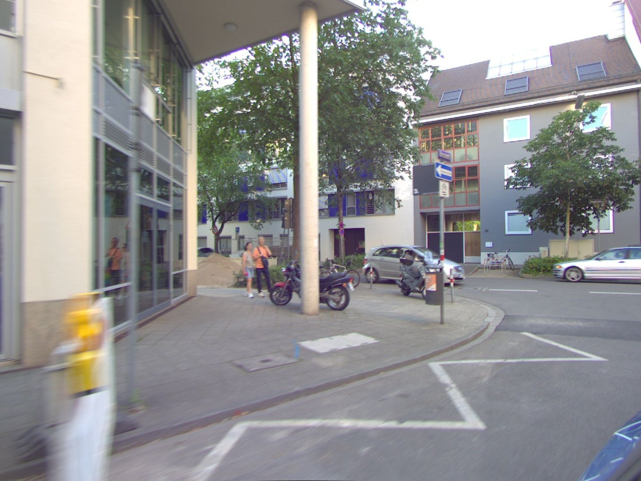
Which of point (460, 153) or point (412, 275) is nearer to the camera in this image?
point (412, 275)

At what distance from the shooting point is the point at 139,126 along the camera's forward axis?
396 cm

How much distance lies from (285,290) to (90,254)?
5044mm

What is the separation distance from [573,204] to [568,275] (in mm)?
6503

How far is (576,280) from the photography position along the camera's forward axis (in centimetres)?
1601

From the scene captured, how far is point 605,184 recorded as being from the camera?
18.3m

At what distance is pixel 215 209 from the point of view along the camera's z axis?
31.5 metres

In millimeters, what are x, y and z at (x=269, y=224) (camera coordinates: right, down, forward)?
(-4597, -1349, 35189)

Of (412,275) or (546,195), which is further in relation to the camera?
(546,195)

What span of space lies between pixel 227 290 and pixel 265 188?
20.4 meters

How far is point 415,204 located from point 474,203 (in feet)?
13.0

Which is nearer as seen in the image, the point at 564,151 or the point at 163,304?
the point at 163,304

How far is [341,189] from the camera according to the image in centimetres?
2682

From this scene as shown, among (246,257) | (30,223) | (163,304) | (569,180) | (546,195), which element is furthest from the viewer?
(546,195)

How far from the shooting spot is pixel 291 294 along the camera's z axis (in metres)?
9.86

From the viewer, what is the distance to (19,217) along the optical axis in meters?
4.93

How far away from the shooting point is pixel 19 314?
16.1 feet

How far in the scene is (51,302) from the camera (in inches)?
196

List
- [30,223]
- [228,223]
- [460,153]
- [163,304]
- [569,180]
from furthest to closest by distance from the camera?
[228,223], [460,153], [569,180], [163,304], [30,223]

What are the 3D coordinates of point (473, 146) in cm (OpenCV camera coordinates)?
(1029, -610, 2715)

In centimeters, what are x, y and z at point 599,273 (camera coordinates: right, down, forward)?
(1090, 124, 1592)

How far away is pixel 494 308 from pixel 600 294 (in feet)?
14.8

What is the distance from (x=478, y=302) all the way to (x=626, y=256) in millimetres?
8870
